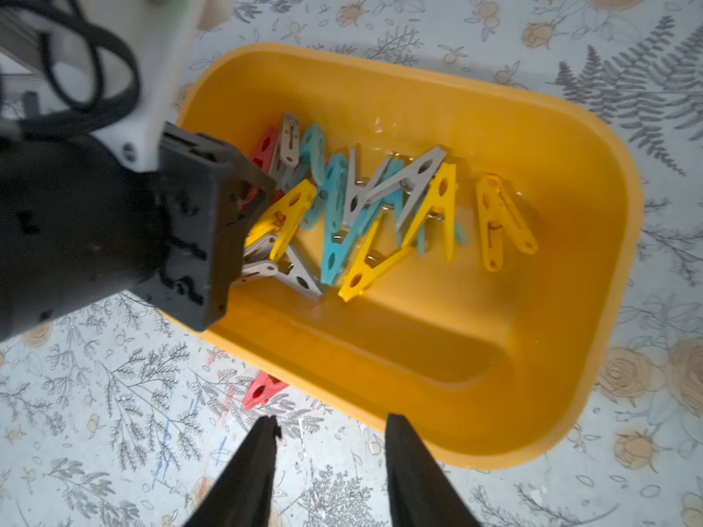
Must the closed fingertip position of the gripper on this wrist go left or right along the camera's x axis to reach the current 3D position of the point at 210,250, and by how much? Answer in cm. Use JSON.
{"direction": "left", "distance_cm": 4.9}

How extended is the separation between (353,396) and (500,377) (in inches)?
3.82

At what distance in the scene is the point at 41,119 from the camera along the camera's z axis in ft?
0.277

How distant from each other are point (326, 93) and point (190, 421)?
247 millimetres

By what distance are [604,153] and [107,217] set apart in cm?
20.4

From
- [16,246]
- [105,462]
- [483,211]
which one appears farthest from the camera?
[105,462]

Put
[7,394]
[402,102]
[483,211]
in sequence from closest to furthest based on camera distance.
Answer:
1. [402,102]
2. [483,211]
3. [7,394]

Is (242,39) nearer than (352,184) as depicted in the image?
No

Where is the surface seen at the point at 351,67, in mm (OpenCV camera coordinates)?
(-1, -102, 165)

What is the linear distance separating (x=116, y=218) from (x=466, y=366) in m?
0.199

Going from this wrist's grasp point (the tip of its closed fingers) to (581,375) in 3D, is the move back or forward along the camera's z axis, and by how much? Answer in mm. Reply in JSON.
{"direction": "forward", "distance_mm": 36}

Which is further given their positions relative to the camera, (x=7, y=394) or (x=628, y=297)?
(x=7, y=394)

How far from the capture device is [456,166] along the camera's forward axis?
206mm

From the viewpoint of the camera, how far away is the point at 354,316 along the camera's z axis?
0.689 feet

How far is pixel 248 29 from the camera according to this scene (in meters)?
0.259

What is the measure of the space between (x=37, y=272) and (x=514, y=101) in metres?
0.198

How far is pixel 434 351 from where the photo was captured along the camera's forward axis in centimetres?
20.0

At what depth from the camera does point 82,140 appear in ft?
0.306

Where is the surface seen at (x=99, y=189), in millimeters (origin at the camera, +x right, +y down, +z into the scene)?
(-85, -23, 93)

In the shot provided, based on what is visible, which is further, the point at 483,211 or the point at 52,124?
the point at 483,211

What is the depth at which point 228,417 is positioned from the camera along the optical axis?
8.59 inches

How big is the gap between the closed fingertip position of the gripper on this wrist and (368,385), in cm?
7.9

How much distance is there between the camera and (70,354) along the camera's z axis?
0.810 feet

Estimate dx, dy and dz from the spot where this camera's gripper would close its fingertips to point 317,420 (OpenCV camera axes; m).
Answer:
(-0.018, 0.053, 0.114)

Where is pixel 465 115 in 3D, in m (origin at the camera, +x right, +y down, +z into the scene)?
(0.062, -0.077, 0.170)

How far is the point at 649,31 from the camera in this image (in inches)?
8.15

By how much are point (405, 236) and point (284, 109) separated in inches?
5.09
